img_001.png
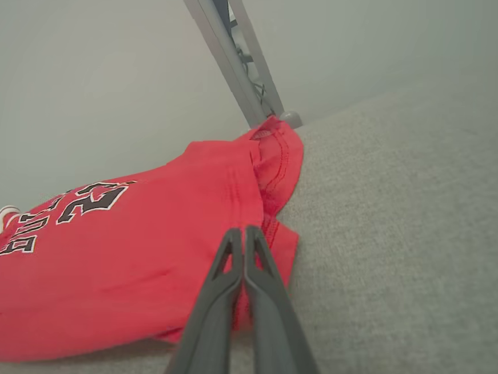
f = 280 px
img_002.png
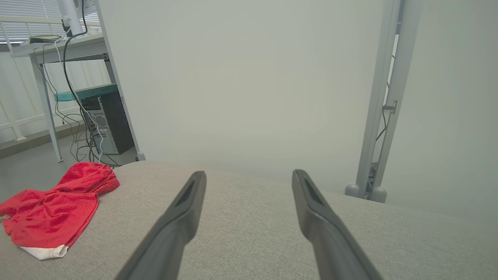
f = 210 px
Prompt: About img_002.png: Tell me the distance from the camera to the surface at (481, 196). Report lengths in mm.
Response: ~529 millimeters

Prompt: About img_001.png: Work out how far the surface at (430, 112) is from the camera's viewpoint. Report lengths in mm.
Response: ~185 millimeters

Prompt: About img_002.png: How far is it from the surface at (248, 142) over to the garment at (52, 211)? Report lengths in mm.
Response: ~563 millimeters

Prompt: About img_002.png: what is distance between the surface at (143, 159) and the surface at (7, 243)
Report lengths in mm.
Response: ~755 millimeters

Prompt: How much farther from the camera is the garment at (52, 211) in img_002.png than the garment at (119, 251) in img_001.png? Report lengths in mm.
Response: 200 millimeters

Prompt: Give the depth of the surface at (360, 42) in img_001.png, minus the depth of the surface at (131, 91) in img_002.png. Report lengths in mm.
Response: -509 millimeters

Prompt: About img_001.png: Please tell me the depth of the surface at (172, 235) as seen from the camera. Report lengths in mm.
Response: ~160 millimeters

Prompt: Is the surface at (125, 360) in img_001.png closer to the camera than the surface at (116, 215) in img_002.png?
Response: yep

